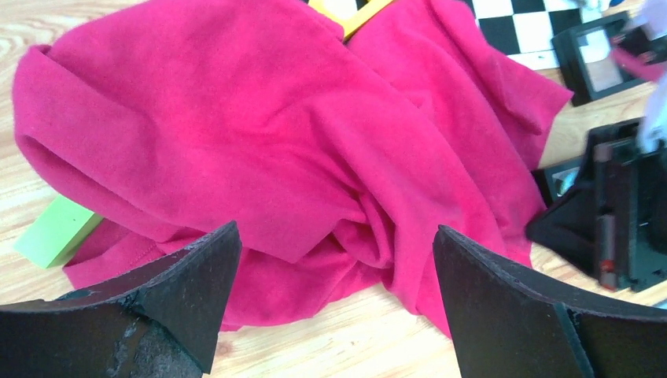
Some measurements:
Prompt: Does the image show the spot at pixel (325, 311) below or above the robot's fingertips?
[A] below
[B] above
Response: A

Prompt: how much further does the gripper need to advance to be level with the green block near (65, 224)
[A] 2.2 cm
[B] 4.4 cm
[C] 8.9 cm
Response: B

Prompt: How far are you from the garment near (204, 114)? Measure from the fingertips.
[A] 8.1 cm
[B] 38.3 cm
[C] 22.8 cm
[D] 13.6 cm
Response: D

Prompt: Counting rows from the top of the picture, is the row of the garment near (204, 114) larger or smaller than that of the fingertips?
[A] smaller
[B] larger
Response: A

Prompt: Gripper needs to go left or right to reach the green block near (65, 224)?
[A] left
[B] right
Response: A

